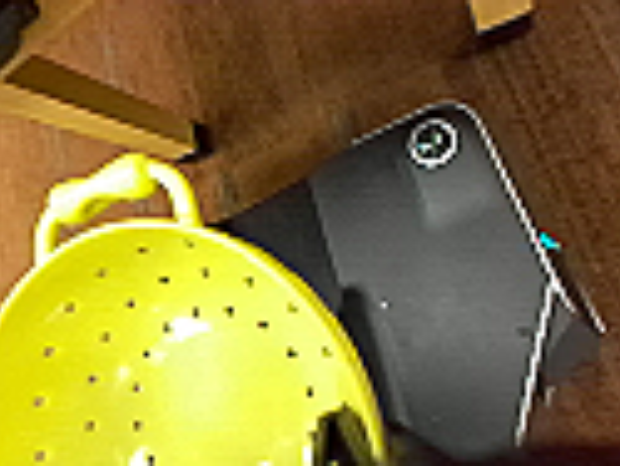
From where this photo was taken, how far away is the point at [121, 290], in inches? 5.6 inches
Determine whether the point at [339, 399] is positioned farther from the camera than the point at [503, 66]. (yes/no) No
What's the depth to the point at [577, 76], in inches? 28.5 inches
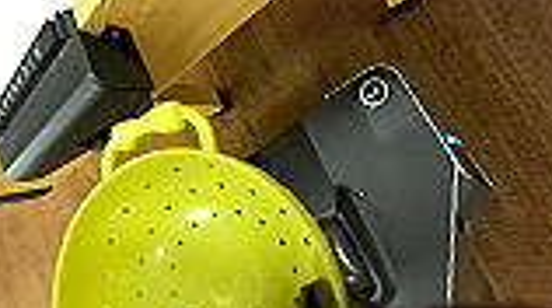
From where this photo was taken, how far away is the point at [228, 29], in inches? 12.9 inches
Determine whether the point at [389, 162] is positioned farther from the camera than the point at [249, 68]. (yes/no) No
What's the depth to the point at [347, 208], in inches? 25.3 inches
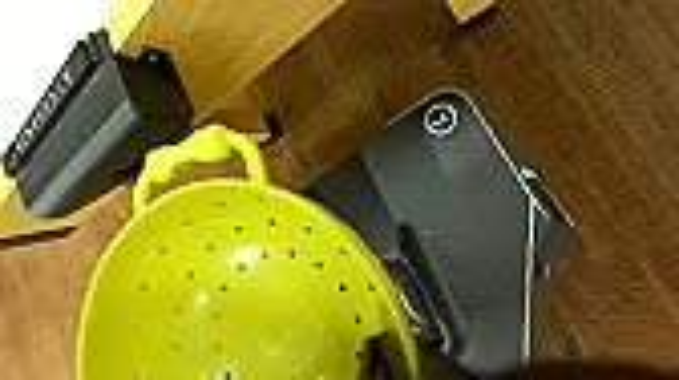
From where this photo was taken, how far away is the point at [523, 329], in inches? 22.0 inches
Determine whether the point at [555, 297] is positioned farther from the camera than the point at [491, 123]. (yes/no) Yes
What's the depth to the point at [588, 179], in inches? 30.5 inches
